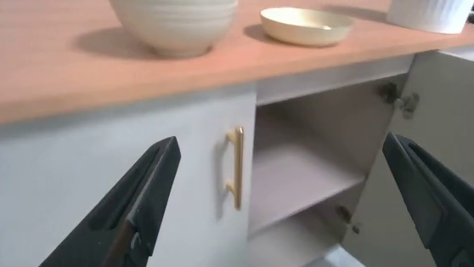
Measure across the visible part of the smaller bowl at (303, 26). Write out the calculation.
True size: about 12.6 cm
Endpoints: (261, 22), (347, 32)
Size in the image = sqrt((347 - 261)^2 + (32 - 22)^2) = 87 px
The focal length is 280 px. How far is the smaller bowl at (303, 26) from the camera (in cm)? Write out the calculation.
Distance from the camera = focal length * true size / size in the image = 280 * 12.6 / 87 = 40.6 cm
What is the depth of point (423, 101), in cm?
55.7
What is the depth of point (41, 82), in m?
0.231
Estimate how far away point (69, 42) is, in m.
0.322
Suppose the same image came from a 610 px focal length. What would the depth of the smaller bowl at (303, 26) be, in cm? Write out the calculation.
Distance from the camera = focal length * true size / size in the image = 610 * 12.6 / 87 = 88.3 cm
